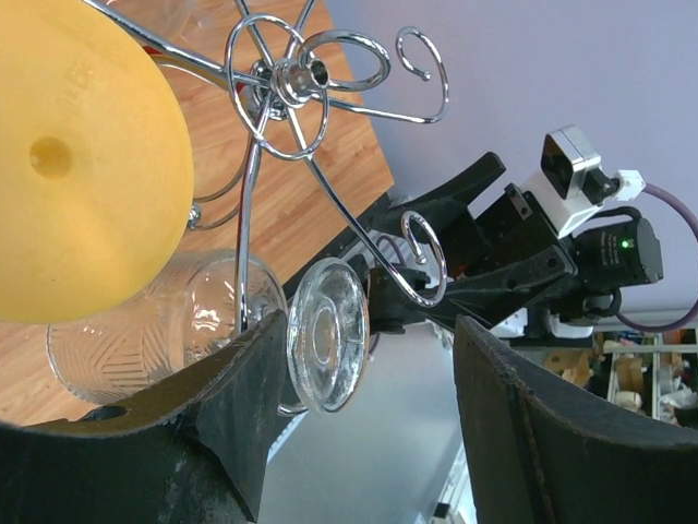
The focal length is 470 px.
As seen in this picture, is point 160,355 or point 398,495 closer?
point 160,355

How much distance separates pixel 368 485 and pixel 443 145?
0.571 meters

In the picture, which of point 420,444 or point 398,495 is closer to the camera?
point 398,495

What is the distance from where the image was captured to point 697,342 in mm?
4239

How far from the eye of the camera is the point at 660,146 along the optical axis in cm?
65.4

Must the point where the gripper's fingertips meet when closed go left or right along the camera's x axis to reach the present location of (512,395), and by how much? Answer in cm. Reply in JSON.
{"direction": "right", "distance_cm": 2.4}

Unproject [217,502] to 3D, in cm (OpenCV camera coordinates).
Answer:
(-2.3, 4.2, 8.2)

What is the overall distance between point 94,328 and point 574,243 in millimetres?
369

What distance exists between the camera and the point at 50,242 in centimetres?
10.9

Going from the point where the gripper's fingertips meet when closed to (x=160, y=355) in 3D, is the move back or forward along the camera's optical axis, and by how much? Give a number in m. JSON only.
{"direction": "forward", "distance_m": 0.029}

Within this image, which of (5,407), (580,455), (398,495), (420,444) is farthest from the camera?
(420,444)

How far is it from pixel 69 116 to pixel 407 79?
75.2 cm

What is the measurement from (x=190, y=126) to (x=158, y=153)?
0.445 meters

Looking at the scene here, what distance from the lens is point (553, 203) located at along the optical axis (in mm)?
368

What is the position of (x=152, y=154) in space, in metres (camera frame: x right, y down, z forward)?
(-0.053, -0.029, 0.129)

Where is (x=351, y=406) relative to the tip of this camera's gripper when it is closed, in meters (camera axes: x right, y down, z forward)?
(-0.001, 0.199, 0.559)

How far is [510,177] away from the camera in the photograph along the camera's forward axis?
786mm

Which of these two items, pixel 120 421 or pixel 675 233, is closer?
pixel 120 421

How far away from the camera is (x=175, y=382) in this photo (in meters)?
0.092

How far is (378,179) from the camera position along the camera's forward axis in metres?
0.840

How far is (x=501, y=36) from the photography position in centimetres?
69.0

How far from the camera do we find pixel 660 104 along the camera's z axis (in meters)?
0.629

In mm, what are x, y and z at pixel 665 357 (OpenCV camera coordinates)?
(2981, 898, 4248)

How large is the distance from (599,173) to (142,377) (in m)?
0.324

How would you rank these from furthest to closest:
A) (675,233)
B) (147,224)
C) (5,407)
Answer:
(675,233)
(5,407)
(147,224)

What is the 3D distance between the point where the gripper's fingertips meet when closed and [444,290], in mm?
204
